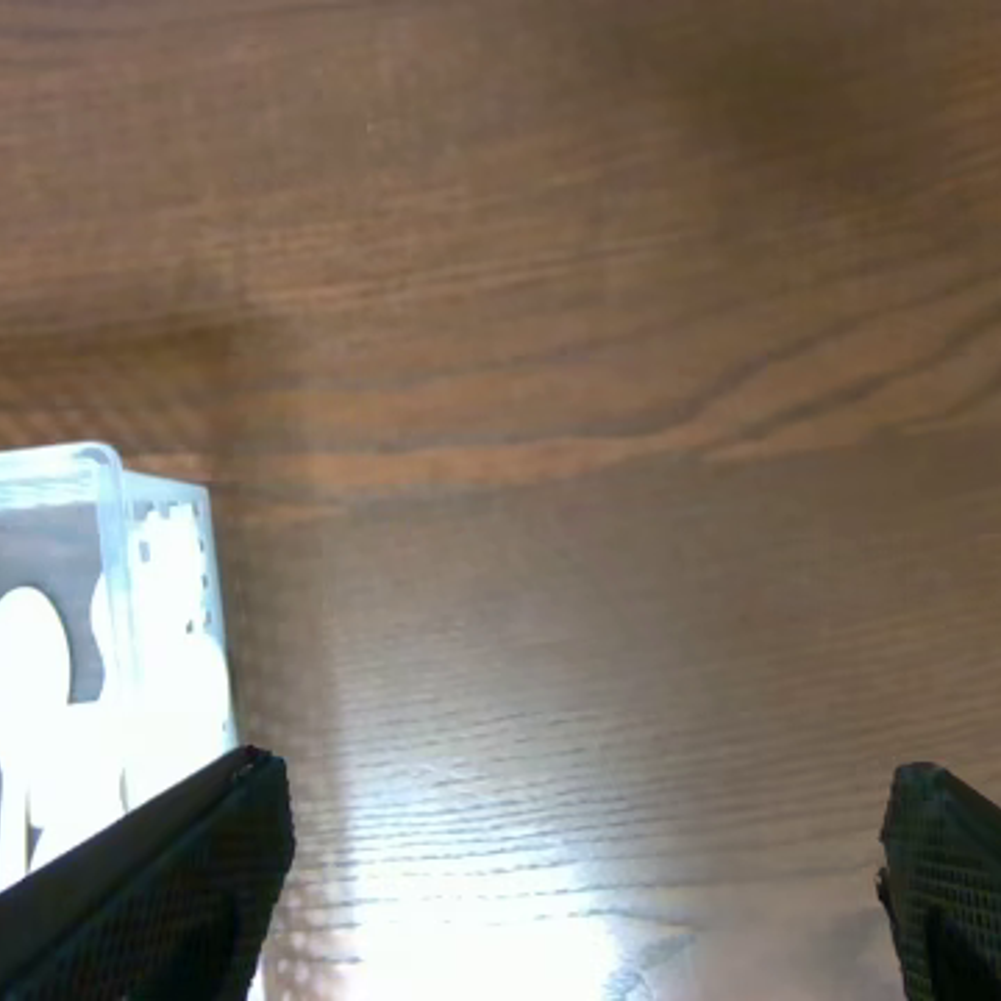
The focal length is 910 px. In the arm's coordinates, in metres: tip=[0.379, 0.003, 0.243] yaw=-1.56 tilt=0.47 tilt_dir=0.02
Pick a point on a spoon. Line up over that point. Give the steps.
Spoon: pixel (23, 649)
Going straight down, the gripper lands at: (588, 614)
Gap right in the picture ≈ -0.218 m
Gap up in the picture ≈ -0.015 m
Picture right, in the arm's axes = (cos(yaw), sin(yaw)) = (cos(-1.56), sin(-1.56)) = (0.011, -1.000)
Picture up, in the arm's axes = (-sin(yaw), cos(yaw)) = (1.000, 0.011)
Move = gap right × picture right + gap up × picture up = -0.218 × (0.011, -1.000) + (-0.015) × (1.000, 0.011) = (-0.017, 0.218) m
Target = tip + move = (0.379, 0.003) + (-0.017, 0.218) = (0.362, 0.221) m
Distance to move = √((-0.017)² + 0.218²) = 0.219 m
Already lined up (within 0.02 m)? 0.219 ≥ 0.02, so no
